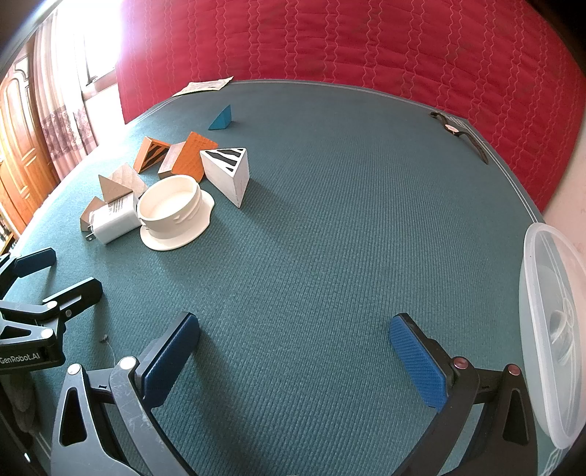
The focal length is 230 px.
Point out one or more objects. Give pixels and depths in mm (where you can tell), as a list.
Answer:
- cream cap (172, 212): 129 mm
- clear plastic lidded container (553, 322)

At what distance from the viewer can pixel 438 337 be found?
0.339 feet

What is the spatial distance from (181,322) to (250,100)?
15.23 inches

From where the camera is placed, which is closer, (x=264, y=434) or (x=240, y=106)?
(x=264, y=434)

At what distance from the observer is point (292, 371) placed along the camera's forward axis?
0.097 meters

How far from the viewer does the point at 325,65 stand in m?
0.418

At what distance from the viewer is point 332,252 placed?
0.139 metres

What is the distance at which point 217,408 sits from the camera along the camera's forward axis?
0.083m

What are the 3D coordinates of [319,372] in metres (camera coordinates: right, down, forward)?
(0.012, 0.059, 0.096)

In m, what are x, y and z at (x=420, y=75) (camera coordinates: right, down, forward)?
(0.306, -0.417, 0.361)

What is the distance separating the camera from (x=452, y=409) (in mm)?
40

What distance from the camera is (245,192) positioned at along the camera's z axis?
17.4cm

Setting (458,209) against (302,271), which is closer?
(302,271)

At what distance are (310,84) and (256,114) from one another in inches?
9.44

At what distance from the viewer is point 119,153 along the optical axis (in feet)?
0.804

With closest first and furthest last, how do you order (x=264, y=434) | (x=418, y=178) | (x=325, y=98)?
(x=264, y=434)
(x=418, y=178)
(x=325, y=98)

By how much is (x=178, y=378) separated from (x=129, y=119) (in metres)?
1.024

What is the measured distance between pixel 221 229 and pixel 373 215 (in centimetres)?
11.0
